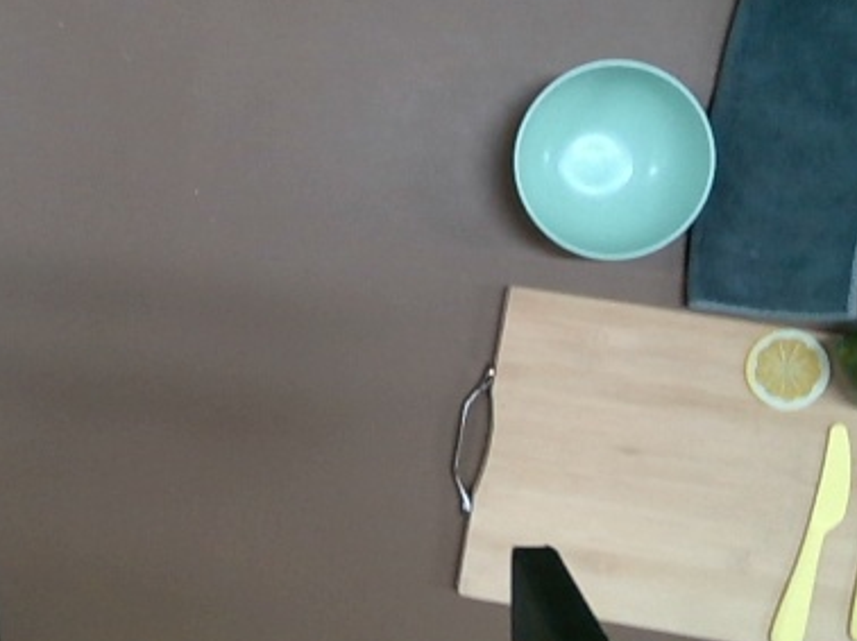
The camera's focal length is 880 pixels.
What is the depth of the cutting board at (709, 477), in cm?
65.2
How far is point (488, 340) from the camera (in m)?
0.649
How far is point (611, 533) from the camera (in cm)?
64.4
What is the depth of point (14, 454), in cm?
68.2
